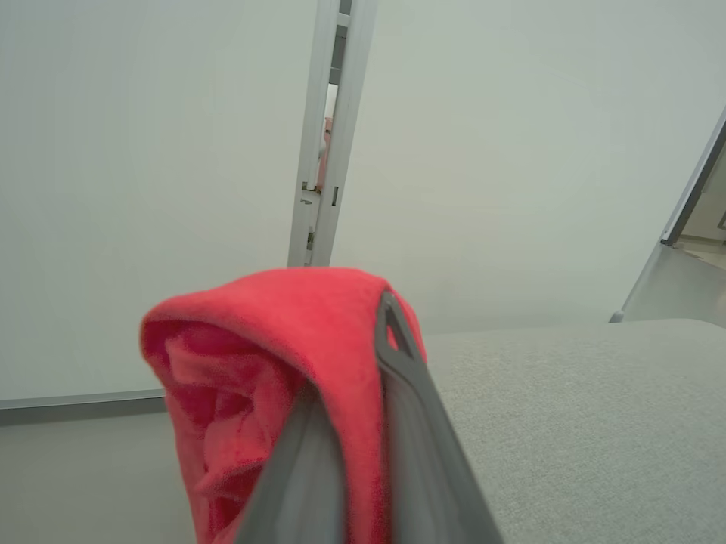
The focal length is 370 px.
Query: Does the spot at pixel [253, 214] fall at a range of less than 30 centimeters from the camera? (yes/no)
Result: No
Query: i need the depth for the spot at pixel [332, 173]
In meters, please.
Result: 0.637 meters
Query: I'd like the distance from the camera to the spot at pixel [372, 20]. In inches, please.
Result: 21.5 inches
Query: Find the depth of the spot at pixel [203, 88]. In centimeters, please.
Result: 50.8 centimeters
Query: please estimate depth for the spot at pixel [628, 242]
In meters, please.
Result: 0.992 meters
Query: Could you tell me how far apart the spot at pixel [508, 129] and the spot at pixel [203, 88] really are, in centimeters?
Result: 54.1 centimeters
